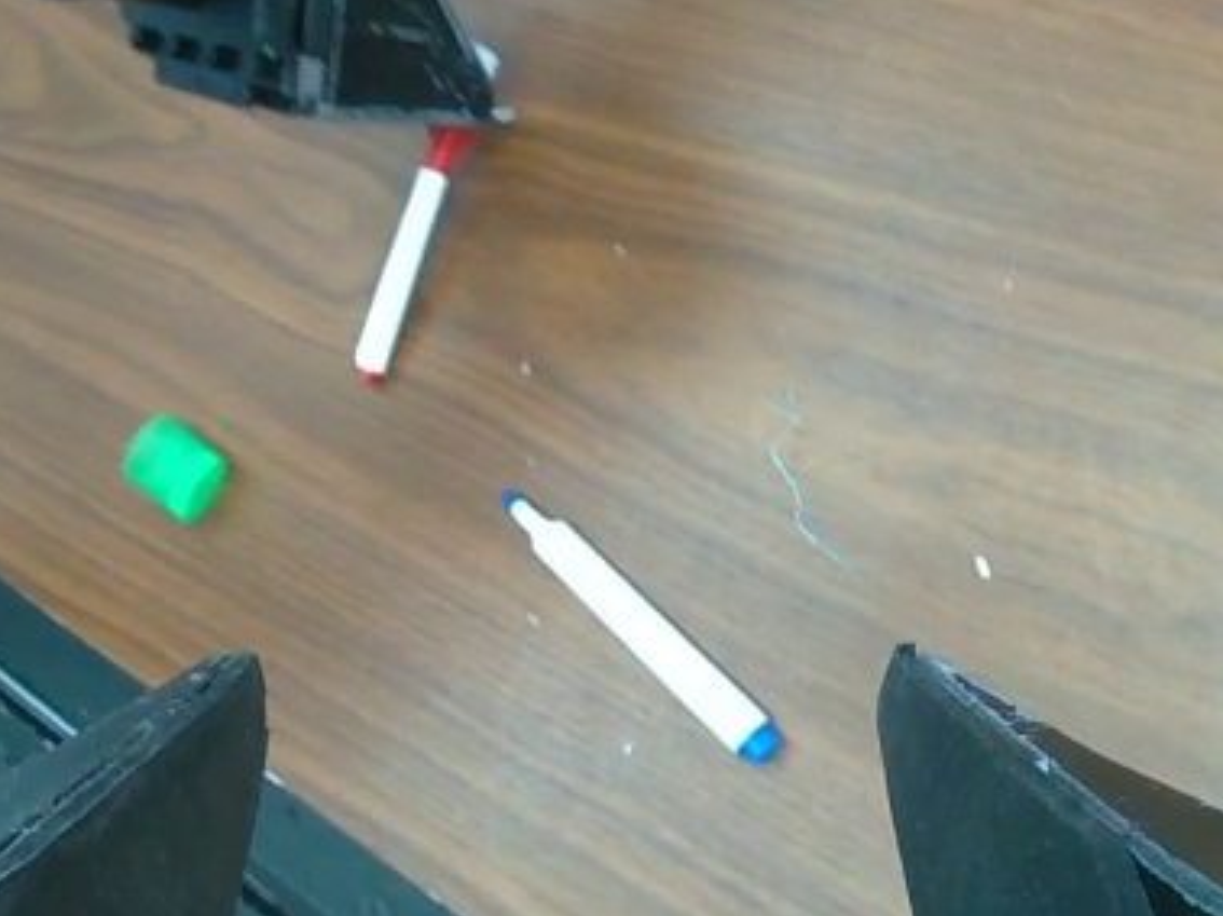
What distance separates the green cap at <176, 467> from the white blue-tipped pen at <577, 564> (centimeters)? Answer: 14.8 centimeters
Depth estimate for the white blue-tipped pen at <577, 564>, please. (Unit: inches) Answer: 14.9 inches
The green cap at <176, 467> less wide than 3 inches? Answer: yes
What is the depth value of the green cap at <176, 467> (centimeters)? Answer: 43.0 centimeters
